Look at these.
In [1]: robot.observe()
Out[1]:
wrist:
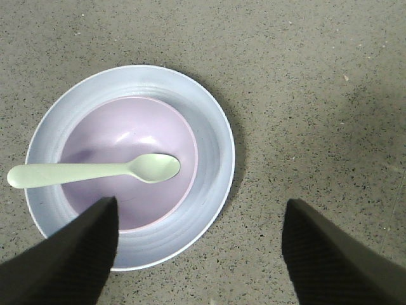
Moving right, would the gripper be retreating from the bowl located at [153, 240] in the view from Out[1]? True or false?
true
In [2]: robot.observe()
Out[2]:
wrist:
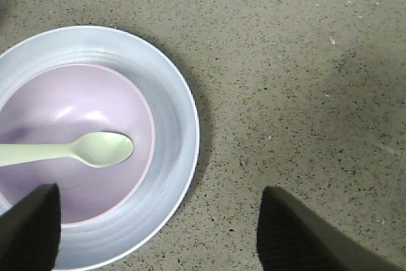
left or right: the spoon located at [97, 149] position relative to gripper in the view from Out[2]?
left
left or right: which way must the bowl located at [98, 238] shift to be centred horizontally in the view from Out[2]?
right
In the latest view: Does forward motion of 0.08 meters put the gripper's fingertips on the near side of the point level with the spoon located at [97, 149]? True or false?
true
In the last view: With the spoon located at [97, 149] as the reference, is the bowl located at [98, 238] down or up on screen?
down
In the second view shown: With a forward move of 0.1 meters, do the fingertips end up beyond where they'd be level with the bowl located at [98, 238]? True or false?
false
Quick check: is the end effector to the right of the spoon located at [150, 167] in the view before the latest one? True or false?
true
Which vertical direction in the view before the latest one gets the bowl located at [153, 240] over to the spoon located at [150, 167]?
up
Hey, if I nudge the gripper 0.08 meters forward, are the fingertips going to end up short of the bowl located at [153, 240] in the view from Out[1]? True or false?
true
